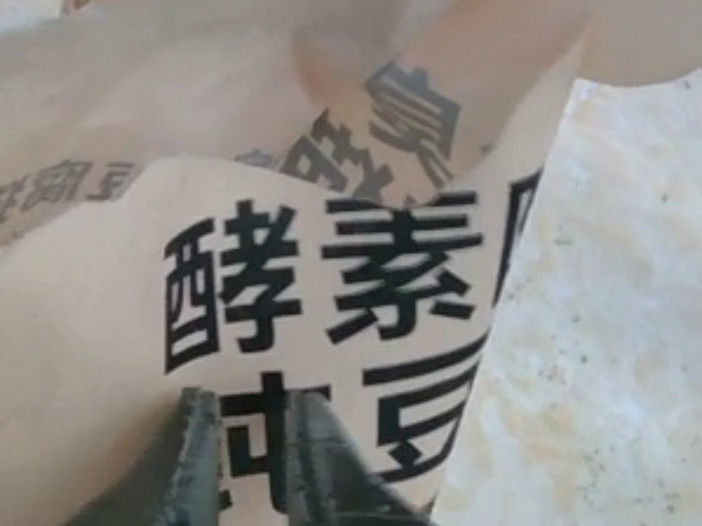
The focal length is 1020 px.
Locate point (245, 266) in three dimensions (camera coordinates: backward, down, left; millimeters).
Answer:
(-136, 0, 14)

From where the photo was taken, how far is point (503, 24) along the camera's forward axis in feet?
0.465

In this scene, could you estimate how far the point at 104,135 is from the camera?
5.21 inches

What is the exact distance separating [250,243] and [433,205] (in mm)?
27

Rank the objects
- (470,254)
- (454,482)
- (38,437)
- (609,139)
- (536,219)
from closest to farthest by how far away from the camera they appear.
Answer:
(38,437), (470,254), (454,482), (536,219), (609,139)

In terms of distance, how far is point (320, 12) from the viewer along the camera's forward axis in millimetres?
138

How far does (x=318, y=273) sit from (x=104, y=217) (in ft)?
0.106

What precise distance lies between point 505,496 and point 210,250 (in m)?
0.312

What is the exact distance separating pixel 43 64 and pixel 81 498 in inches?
2.23

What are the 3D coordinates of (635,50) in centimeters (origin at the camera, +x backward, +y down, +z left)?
(-14.0, -2.8, -3.7)

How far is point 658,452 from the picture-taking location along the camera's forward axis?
47.3 centimetres

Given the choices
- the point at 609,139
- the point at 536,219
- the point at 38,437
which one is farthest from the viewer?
the point at 609,139

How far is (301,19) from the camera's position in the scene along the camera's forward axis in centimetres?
13.7

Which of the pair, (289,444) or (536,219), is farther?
(536,219)

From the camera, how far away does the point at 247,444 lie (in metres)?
0.141

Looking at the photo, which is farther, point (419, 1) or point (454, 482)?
point (454, 482)

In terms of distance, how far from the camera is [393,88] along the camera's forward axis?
145mm

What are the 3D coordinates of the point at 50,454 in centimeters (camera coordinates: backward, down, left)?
(-12.6, 2.4, 3.9)

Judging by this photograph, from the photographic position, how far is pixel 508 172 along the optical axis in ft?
0.473

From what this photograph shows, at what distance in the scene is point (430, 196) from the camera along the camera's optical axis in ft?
0.473

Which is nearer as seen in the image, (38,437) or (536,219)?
(38,437)

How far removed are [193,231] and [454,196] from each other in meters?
0.038

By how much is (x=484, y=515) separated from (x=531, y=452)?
0.143ft
